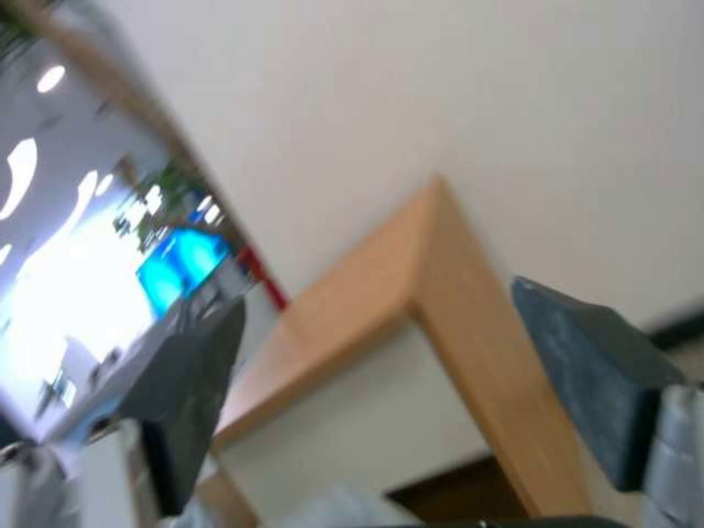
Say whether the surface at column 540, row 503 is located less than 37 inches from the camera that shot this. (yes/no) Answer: yes
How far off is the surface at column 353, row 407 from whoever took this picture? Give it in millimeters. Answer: It's about 419 millimeters away.
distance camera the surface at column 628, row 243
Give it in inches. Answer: Maybe 23.5 inches.
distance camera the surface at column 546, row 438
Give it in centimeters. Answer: It's 50.6 centimeters away.
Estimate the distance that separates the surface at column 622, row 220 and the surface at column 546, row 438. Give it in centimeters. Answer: It comes to 30.7 centimeters.
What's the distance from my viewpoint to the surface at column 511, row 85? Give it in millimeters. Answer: That's 572 millimeters.
